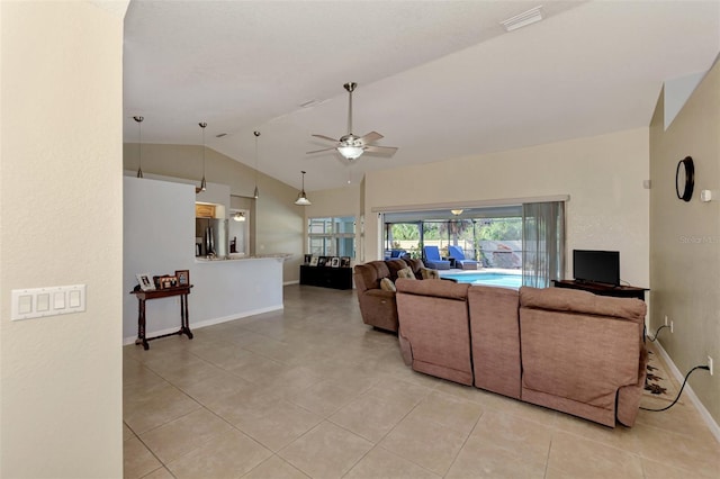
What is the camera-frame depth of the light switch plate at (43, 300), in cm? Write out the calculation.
Edges: (11, 305), (85, 299)
Physical size across the view ~ 31.8 cm
Size in the image = sqrt((85 - 11)**2 + (305 - 299)**2) = 74 px
Focal length ~ 310 px
Depth = focal length * physical size / size in the image = 310 * 31.8 / 74 = 133.2 cm
